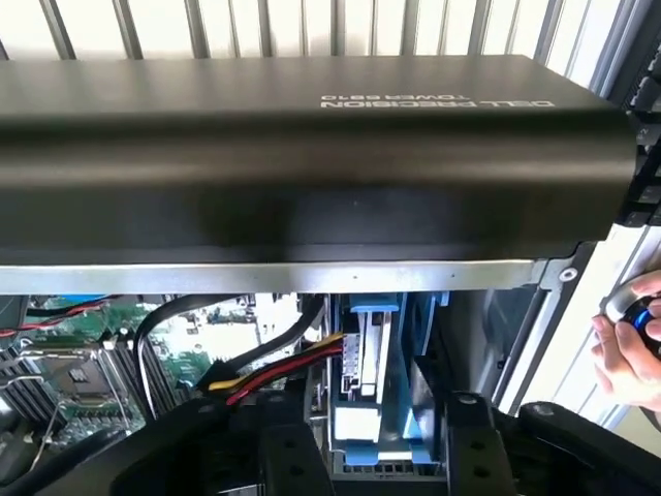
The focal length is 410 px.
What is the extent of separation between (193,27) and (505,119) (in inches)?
7.87

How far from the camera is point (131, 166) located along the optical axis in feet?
0.320

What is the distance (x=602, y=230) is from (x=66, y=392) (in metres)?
0.466

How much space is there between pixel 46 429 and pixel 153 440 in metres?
0.455

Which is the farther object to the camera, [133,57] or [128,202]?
[133,57]

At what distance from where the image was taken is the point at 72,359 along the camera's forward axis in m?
0.364

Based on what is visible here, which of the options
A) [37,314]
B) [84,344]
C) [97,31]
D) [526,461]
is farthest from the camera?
[84,344]

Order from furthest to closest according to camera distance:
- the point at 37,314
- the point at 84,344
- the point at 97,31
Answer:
1. the point at 84,344
2. the point at 37,314
3. the point at 97,31

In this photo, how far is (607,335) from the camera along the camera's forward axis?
1.188 feet

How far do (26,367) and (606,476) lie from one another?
1.481 feet

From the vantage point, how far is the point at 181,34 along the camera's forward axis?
228mm

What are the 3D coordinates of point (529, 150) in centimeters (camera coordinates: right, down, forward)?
(4.8, -2.5, 9.7)

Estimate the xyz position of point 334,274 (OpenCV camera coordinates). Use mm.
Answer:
(1, 6, 116)

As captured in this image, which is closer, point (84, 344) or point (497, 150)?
point (497, 150)

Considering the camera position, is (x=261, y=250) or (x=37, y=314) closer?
(x=261, y=250)

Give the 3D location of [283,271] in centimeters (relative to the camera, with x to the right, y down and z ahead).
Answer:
(-1.3, 0.5, 11.5)

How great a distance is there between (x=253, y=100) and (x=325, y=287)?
55 millimetres

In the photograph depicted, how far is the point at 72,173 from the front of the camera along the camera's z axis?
0.098m

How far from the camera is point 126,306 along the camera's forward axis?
0.332 metres

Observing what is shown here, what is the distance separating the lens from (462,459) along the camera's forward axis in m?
0.078

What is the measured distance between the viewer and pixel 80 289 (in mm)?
118

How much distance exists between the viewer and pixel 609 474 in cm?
8.1

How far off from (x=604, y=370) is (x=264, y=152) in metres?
0.401
